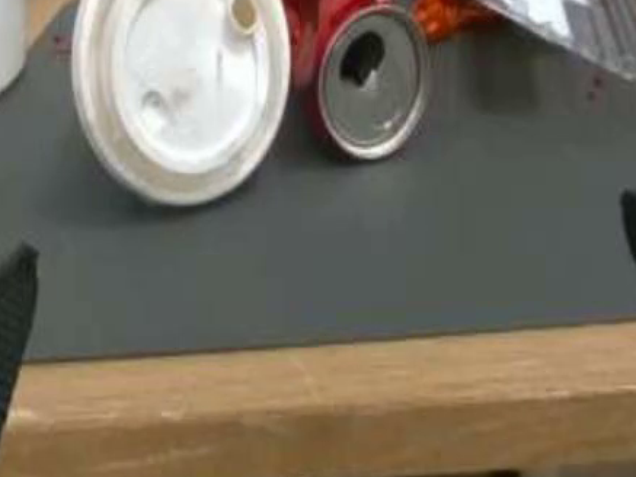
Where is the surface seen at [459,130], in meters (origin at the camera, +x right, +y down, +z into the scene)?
(0.067, -0.039, 0.346)

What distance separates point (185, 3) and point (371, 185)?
0.097m

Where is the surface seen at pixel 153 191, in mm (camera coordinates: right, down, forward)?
(-67, -14, 281)

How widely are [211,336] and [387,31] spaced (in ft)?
0.448

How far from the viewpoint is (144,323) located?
0.237m

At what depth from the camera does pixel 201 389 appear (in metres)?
0.214

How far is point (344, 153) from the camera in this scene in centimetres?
31.5

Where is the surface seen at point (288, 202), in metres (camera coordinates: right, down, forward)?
(-0.013, -0.011, 0.296)

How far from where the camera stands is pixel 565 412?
20.8cm

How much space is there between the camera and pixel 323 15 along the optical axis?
0.309 metres

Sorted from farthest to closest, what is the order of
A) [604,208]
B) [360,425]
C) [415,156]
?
[415,156]
[604,208]
[360,425]

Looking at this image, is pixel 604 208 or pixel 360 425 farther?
pixel 604 208

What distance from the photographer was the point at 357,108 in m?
0.319

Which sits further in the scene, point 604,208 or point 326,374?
point 604,208

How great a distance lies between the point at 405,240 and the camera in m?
0.272

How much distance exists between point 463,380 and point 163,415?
88 millimetres

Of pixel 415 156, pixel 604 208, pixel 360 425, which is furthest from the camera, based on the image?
pixel 415 156

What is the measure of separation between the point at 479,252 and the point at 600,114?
0.429ft

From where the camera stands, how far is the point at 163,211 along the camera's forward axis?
294mm

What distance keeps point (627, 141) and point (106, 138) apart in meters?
0.229

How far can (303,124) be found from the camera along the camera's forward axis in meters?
0.352

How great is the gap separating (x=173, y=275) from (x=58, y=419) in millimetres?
65
